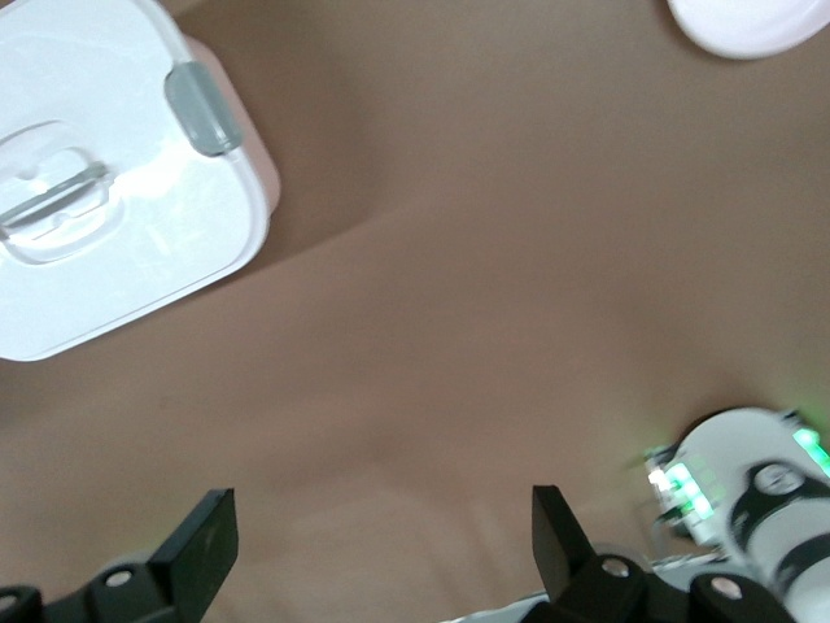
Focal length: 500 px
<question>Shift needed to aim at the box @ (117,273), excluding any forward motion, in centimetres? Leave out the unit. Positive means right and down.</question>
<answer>-25.3, -6.3</answer>
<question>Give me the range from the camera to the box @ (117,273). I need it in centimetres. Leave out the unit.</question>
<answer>44.2</answer>
